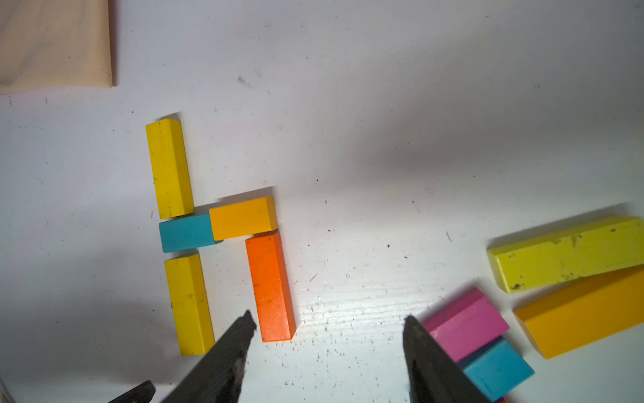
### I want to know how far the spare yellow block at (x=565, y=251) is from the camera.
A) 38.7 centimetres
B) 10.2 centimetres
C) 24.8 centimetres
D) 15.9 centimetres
D)

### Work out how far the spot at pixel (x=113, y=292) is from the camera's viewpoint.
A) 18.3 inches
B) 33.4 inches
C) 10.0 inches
C)

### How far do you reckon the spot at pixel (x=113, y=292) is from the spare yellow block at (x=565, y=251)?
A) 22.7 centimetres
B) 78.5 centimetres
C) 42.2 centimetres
C)

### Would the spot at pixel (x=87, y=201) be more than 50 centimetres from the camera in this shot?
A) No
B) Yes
A)

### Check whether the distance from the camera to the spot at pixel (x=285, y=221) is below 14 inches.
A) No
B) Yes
B)

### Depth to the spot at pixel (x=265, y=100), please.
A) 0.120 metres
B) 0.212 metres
B)

